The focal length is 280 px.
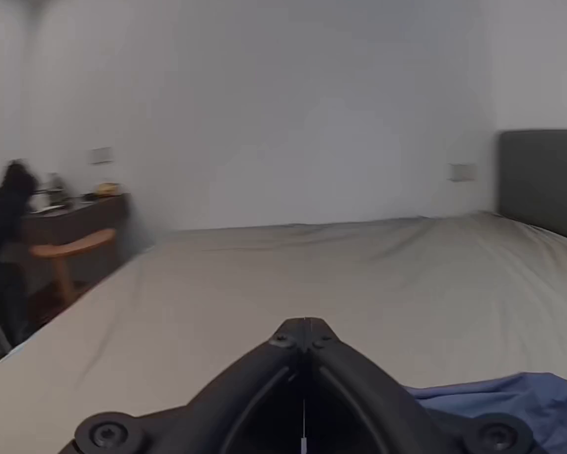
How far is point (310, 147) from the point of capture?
4.614 ft

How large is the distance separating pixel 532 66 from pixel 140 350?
199.1 cm

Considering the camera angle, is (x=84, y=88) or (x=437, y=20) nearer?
(x=437, y=20)

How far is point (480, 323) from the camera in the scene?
1.823 ft

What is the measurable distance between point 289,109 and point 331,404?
1438 millimetres

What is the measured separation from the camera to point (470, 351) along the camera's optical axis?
1.585 ft

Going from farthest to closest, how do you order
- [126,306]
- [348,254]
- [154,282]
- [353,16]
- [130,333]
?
1. [353,16]
2. [348,254]
3. [154,282]
4. [126,306]
5. [130,333]

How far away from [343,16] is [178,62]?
3.093 feet

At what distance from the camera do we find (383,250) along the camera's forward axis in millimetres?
1080

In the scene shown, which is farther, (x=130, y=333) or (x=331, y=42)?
(x=331, y=42)

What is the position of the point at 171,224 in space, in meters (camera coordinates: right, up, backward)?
(-0.655, 0.007, -1.569)

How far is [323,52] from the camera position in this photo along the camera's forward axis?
1.260 meters

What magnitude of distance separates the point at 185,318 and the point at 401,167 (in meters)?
1.272

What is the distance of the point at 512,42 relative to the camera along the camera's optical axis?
0.963 m

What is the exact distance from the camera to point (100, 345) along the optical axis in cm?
58.9

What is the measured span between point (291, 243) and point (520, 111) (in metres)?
1.457

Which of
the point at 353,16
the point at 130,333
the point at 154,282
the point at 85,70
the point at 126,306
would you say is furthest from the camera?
the point at 85,70

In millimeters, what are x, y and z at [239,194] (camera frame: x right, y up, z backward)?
(-236, 172, -1494)

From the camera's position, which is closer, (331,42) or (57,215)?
(57,215)

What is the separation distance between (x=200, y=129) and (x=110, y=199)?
25.10 inches

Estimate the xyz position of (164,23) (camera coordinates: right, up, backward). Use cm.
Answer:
(-71.3, 113.4, -123.1)

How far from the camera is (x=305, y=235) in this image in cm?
133.9

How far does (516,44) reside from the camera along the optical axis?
0.936m
